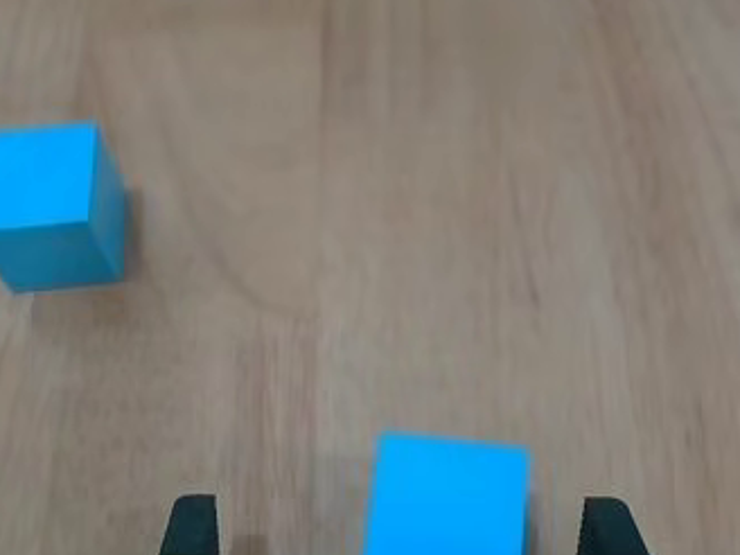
Input: Say the depth of the blue block at (447, 522). In centimetres, please. A rough figure will do.
Output: about 17 cm
Input: For this image, determine the depth of the spot at (59, 350). In centimetres, please. A rough figure will do.
Output: about 23 cm
Input: Using depth, how far is the spot at (533, 375) from the blue block at (447, 522)? In centimetres, please. A rough figure will do.
Output: about 6 cm
Input: Depth reading at the spot at (1, 463)? In centimetres, please. A rough figure will do.
Output: about 21 cm
Input: distance camera the spot at (102, 192)
In centimetres, please. A rough figure will do.
Output: about 22 cm
